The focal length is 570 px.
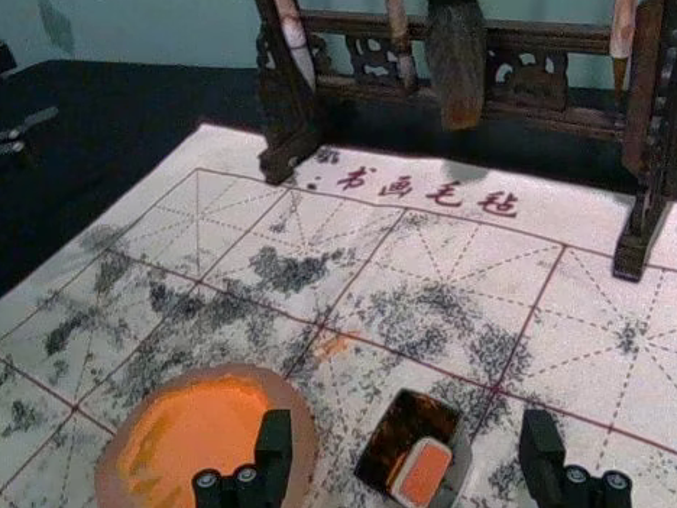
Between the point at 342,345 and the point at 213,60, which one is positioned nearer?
the point at 342,345

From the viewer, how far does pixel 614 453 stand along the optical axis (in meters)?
0.22

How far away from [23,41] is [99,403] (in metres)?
0.68

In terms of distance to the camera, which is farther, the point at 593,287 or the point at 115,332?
the point at 115,332

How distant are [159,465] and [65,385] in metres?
0.10

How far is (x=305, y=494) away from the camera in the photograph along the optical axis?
9.59 inches

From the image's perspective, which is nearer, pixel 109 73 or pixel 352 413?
pixel 352 413

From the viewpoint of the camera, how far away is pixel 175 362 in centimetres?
32.2

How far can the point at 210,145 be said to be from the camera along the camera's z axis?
0.49 m

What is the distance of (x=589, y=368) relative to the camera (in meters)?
0.25

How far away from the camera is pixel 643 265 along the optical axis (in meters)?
0.27

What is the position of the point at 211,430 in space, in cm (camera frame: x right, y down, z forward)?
(-5.7, 8.0, 26.2)

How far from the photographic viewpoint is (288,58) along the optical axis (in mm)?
386

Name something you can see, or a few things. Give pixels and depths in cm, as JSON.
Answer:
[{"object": "small dark holder", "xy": [407, 429], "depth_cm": 20.4}, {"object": "orange-ended block", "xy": [423, 472], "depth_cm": 16.5}]

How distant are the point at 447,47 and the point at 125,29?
1.677 ft

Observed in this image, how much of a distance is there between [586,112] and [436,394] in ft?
0.54

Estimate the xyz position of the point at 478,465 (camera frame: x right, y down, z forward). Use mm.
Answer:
(58, 87, 231)

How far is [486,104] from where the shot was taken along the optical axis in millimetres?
315
